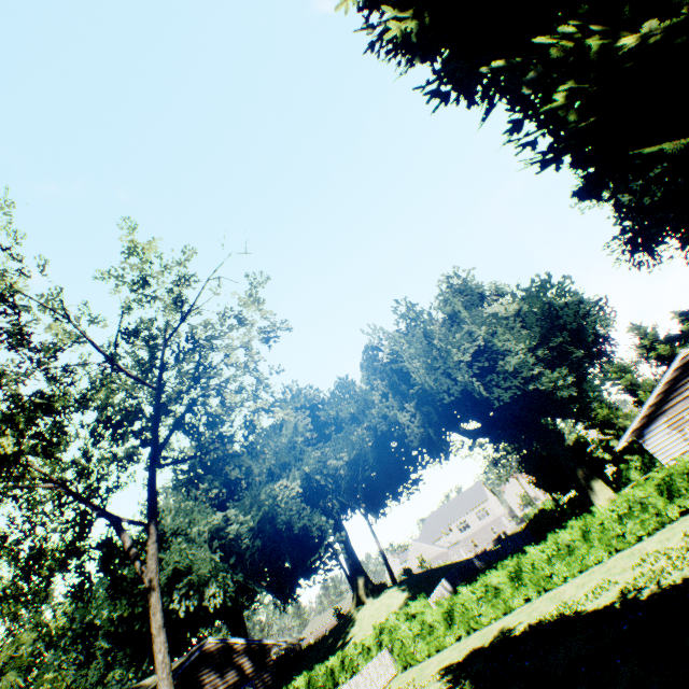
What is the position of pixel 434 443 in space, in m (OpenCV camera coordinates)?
(8.63, 9.45, 33.06)

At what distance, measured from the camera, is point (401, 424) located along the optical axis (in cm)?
3072

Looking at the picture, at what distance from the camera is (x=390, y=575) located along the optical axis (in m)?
47.7

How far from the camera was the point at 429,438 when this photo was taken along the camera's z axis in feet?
101

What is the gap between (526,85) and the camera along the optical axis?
5840 mm

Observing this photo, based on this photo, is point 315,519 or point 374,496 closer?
point 315,519

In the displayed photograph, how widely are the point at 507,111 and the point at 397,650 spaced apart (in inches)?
1032

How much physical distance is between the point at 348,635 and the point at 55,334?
1676 inches

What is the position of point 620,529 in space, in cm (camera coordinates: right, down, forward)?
(1390, 930, 1734)

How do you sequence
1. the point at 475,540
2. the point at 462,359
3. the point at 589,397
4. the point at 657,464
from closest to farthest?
the point at 462,359, the point at 589,397, the point at 657,464, the point at 475,540

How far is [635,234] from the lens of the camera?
25.8 meters

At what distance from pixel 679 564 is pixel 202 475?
3920cm

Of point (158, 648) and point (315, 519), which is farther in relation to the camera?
point (315, 519)

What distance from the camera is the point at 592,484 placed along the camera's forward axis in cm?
2888

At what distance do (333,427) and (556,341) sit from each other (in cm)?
3274

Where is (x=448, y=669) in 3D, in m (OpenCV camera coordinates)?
(4.69, 14.66, 15.55)

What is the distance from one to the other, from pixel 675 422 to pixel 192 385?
27.0m

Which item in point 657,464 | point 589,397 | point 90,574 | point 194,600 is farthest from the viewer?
point 657,464

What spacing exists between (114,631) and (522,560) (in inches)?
1362

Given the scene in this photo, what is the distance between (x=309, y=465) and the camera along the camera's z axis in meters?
39.4

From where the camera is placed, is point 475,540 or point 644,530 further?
point 475,540

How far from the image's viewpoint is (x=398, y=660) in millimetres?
19969

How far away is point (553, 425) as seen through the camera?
48906 mm
